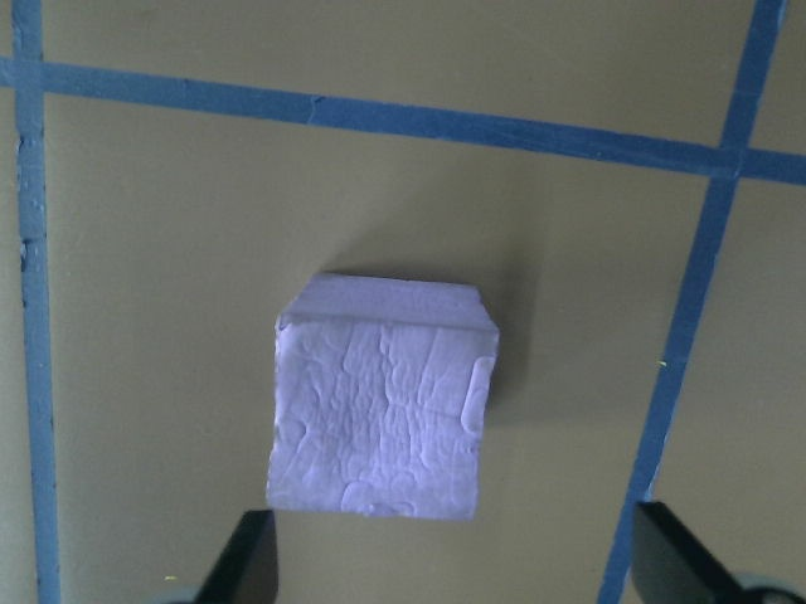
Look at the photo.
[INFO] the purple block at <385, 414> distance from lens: 15.7 centimeters
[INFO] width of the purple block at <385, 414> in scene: 5.6 centimeters
